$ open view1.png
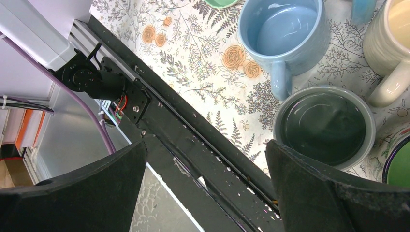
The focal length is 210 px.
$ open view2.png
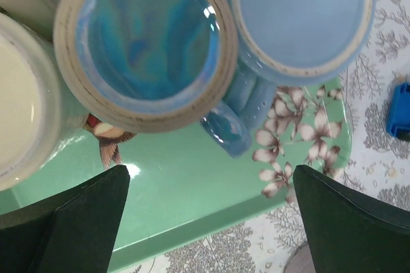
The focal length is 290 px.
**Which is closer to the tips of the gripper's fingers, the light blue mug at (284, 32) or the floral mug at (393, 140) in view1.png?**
The floral mug.

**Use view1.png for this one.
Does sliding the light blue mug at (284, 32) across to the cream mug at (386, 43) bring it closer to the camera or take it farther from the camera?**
Closer.

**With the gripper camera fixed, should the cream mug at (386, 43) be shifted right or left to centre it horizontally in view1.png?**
Left.

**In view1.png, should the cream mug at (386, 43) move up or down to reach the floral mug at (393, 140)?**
Down.

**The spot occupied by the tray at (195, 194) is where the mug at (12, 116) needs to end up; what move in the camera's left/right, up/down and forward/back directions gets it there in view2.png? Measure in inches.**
Right by 3.4in, then down by 2.6in, then forward by 4.5in.

